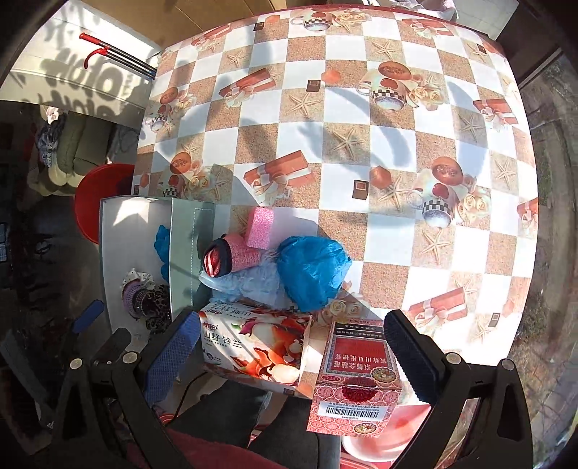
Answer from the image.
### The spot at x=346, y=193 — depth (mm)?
About 282 mm.

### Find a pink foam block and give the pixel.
x=260, y=228

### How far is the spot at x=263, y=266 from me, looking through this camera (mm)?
About 285 mm.

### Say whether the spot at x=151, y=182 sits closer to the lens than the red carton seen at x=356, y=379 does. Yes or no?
No.

